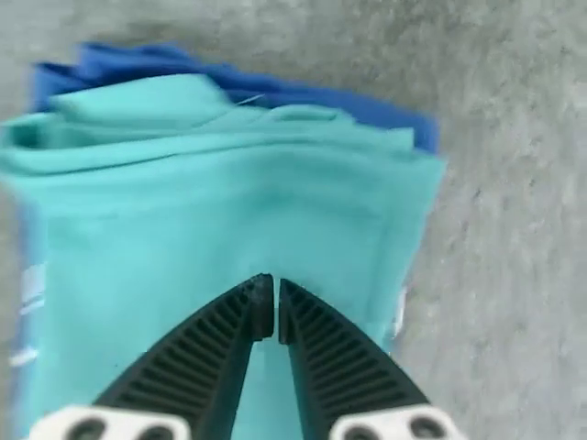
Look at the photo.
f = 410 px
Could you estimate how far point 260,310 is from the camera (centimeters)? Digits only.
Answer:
12.2
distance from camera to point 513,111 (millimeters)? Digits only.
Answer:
191
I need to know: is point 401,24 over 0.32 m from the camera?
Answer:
Nope.
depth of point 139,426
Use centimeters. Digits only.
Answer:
7.1
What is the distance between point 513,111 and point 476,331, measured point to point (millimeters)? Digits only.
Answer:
108
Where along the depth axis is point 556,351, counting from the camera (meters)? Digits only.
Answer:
0.216
